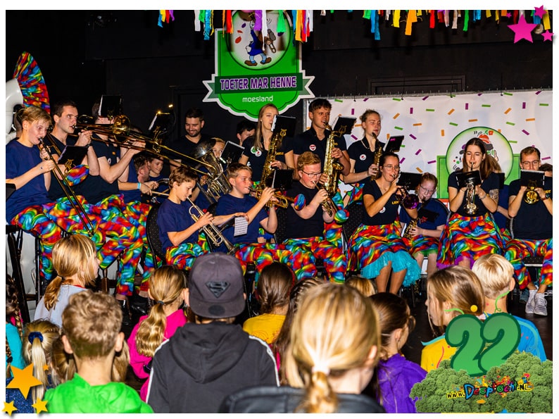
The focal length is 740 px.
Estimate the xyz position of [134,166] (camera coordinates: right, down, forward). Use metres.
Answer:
(-1.29, -0.38, 6.56)

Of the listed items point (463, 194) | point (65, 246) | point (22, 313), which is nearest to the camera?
point (65, 246)

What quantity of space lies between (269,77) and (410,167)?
189cm

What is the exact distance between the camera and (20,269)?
4578 mm

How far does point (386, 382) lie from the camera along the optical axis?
2.42 m

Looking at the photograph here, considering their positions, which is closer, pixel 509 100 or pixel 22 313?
pixel 22 313

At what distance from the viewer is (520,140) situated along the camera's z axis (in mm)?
7066

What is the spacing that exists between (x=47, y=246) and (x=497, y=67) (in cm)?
507

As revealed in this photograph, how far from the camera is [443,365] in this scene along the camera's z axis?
2.47 m

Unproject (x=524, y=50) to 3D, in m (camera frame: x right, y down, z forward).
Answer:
(2.56, -1.66, 7.68)

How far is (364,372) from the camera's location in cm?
166

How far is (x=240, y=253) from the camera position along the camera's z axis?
5.32m

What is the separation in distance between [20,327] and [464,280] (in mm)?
2361

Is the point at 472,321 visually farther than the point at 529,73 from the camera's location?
No

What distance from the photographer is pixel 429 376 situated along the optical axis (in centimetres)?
238

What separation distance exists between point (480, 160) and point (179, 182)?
237 cm

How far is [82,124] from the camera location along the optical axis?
5.47 metres

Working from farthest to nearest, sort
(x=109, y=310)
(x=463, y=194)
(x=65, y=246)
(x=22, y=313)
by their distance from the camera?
(x=463, y=194) > (x=22, y=313) > (x=65, y=246) > (x=109, y=310)

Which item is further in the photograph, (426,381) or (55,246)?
(55,246)

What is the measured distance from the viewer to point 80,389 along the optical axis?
6.81 ft

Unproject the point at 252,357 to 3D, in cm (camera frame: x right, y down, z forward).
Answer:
(-8, 43, 212)

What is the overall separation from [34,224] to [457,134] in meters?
4.17

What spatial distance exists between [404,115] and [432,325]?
185 inches
